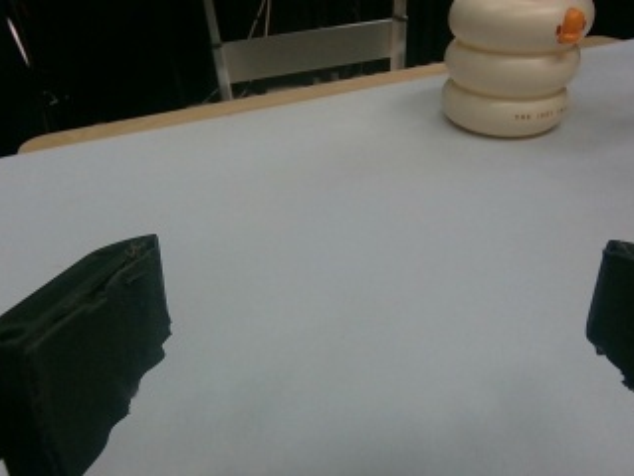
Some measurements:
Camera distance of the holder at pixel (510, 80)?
30.7 cm.
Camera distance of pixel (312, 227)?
26.2 cm.
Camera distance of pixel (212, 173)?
32.6 cm.
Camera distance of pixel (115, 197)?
30.8 cm.
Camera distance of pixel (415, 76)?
52.5 cm.
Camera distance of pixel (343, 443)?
15.6 cm.
